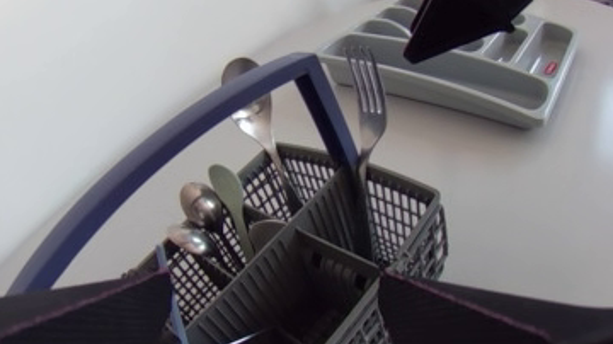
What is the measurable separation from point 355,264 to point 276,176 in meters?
0.114

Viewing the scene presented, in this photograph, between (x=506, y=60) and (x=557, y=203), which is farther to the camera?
(x=506, y=60)

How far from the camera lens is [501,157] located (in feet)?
1.272

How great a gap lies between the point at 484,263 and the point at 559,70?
0.982 feet

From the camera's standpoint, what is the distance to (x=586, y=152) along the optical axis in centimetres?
35.0

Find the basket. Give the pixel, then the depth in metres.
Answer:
(332,271), 0.239 metres

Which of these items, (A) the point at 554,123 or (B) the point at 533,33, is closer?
(A) the point at 554,123

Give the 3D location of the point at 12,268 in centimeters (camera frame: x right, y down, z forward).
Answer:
(-48.8, 16.1, 49.5)

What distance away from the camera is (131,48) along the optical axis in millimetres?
635

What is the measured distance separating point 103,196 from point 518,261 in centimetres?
31.3

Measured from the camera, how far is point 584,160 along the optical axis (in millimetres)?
343

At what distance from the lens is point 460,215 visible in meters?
0.349

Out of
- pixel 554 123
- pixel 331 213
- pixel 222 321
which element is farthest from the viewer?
pixel 554 123

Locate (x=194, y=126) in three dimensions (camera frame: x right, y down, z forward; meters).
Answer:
(-0.049, -0.020, 0.166)

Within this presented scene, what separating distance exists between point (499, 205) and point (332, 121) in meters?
0.213

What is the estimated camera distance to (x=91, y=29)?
569 mm

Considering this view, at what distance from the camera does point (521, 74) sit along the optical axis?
42.9cm

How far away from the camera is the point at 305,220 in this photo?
249 mm
